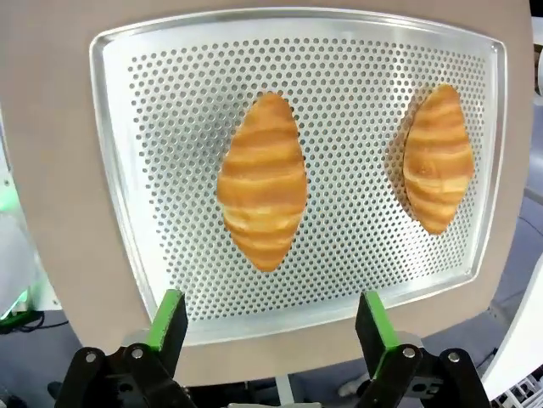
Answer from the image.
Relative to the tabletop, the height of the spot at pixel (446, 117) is 3.4 centimetres.
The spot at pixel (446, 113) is 3.3 centimetres above the tabletop.
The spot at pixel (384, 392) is 21.0 centimetres above the tabletop.
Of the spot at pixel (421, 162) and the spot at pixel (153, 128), the spot at pixel (421, 162) is higher.
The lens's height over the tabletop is 25.1 centimetres.
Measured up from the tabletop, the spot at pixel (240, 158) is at 3.4 centimetres.
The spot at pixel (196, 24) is 0.0 centimetres above the tabletop.
